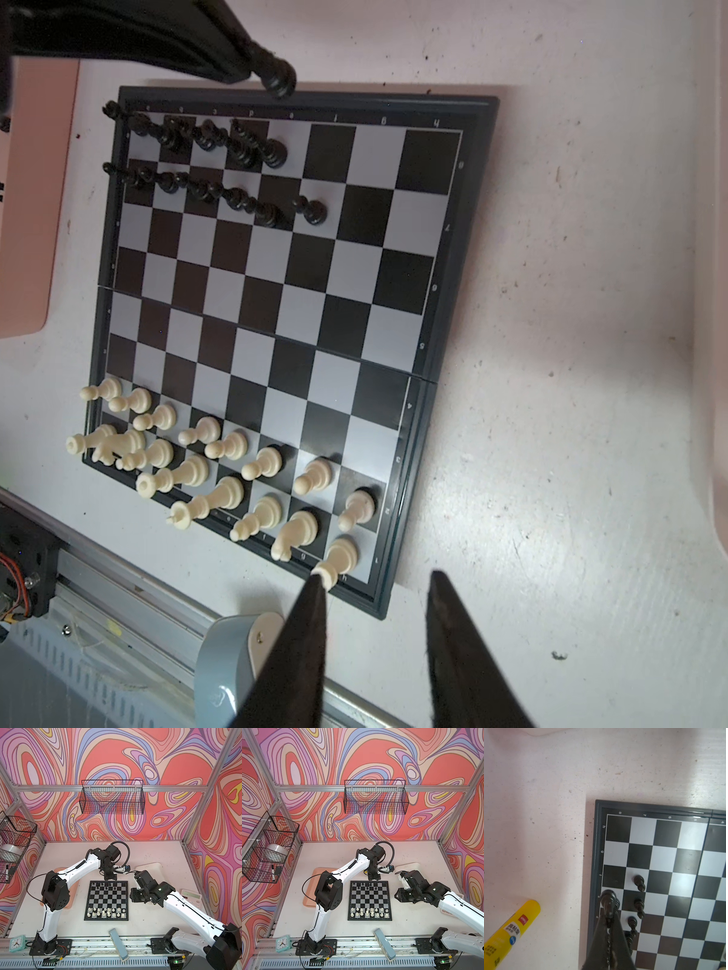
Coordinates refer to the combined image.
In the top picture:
[request] In which lateral direction, left or right, does the pink plastic tray at (20, 315) sit relative to the gripper?
[reply] left
[request] Quick one: depth of the pink plastic tray at (20, 315)? Report lengths in inches.
[reply] about 12.7 inches
